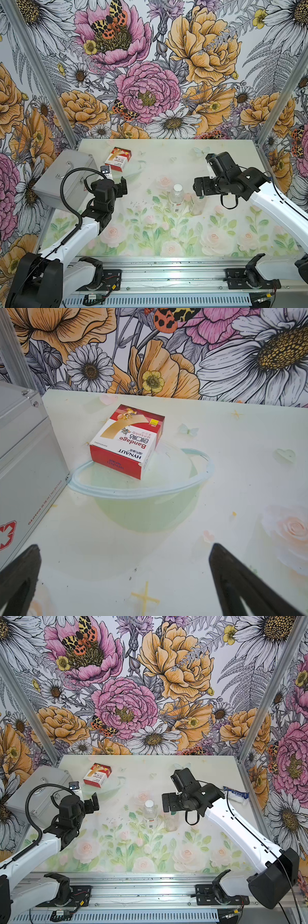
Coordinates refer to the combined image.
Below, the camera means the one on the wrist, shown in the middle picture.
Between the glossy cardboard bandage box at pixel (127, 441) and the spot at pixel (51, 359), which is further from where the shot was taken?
I think the spot at pixel (51, 359).
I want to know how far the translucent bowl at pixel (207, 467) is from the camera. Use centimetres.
Somewhere near 35.3 cm.
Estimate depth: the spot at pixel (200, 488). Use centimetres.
Maybe 32.1 cm.
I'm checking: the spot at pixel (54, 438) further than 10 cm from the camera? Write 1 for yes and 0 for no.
1
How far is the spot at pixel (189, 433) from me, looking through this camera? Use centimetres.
Roughly 41.1 cm from the viewpoint.
